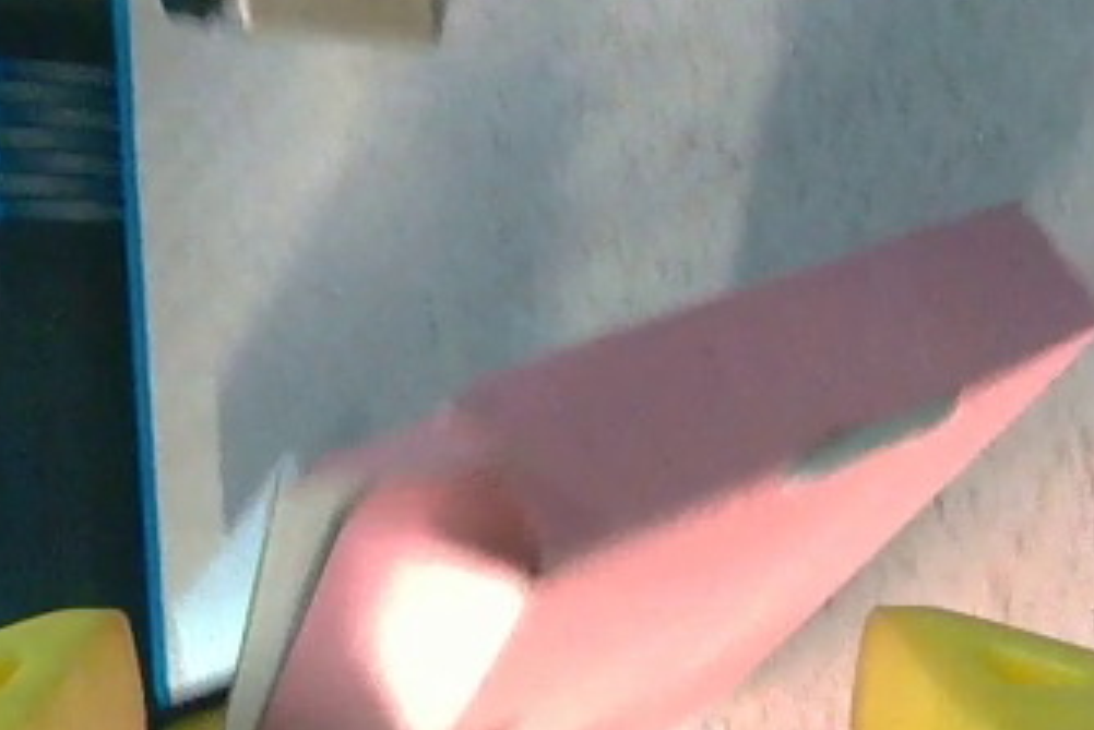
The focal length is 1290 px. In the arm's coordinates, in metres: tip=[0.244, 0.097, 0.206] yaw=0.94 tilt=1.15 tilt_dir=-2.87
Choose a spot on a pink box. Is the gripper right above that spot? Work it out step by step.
Pink box: pixel (571, 561)
Going straight down, the gripper lands: right of the picture
Gap right in the picture ~ -0.057 m
Gap up in the picture ~ -0.002 m
Picture right, in the arm's axes = (cos(yaw), sin(yaw)) = (cos(0.94), sin(0.94)) = (0.590, 0.808)
Picture up, in the arm's axes = (-sin(yaw), cos(yaw)) = (-0.808, 0.590)
Move = gap right * picture right + gap up * picture up = -0.057 * (0.590, 0.808) + (-0.002) * (-0.808, 0.590) = (-0.032, -0.047) m
Target = tip + move = (0.244, 0.097) + (-0.032, -0.047) = (0.212, 0.050) m
Distance to move = sqrt((-0.032)**2 + (-0.047)**2) = 0.057 m
Lined up (within 0.02 m)? 0.057 >= 0.02, so no
